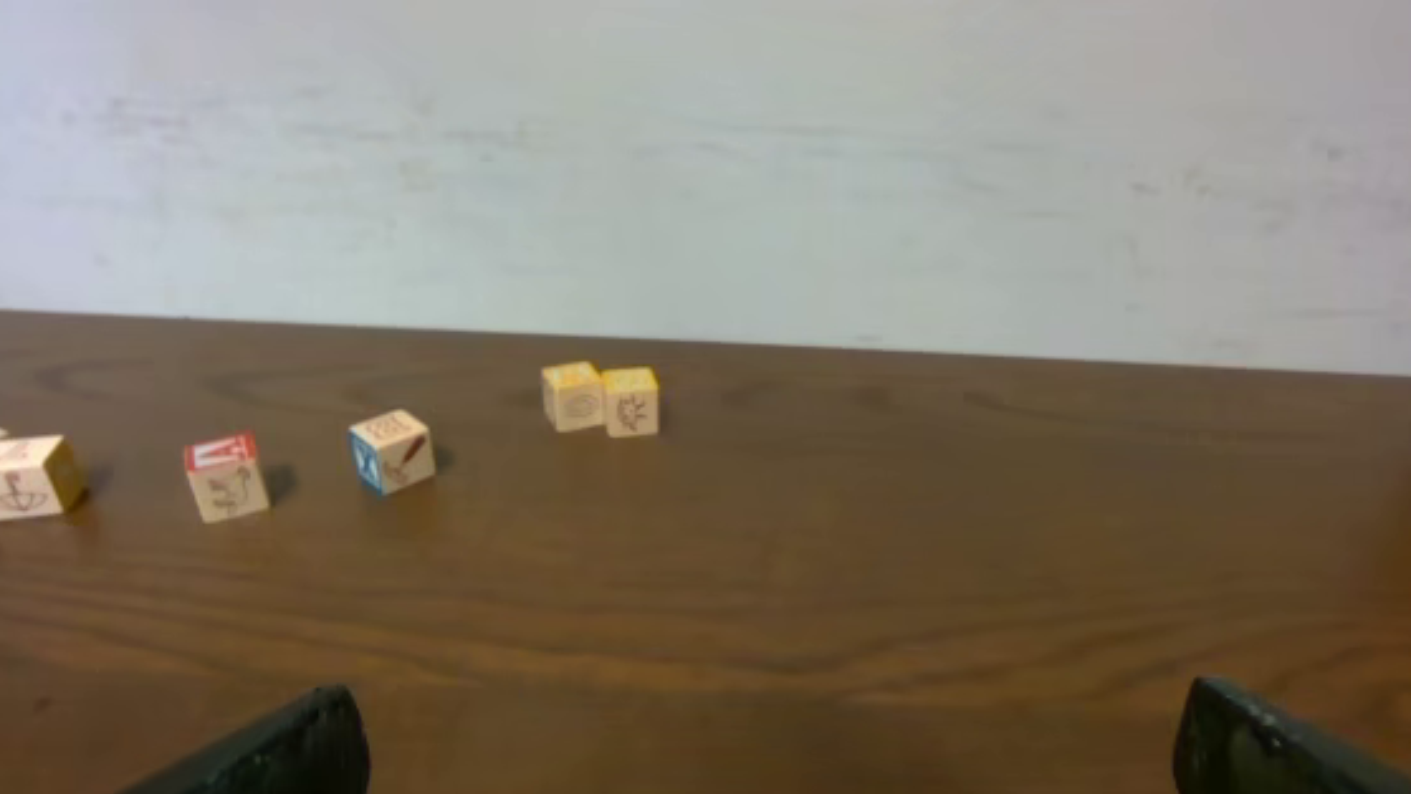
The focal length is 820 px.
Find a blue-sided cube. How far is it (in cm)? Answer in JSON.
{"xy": [393, 453], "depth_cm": 41.2}
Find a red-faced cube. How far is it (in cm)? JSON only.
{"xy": [226, 476], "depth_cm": 38.8}
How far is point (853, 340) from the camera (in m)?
0.602
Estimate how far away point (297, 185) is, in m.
0.554
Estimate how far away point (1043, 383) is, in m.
0.571
